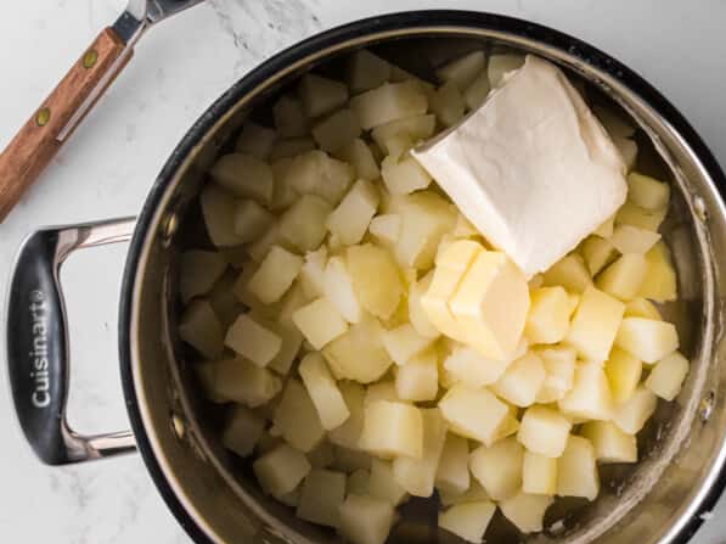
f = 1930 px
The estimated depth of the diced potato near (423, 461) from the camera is 82.2 cm.
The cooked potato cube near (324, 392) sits 81.6 cm from the camera.
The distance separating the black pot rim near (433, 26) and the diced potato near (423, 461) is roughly 19.5 cm.
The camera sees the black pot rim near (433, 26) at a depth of 75.4 cm.
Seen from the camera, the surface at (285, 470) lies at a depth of 81.7 cm.
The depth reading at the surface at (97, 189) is 85.3 cm.
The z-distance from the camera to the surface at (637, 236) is 82.4 cm.
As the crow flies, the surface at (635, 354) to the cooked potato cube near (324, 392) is 13.3 cm.
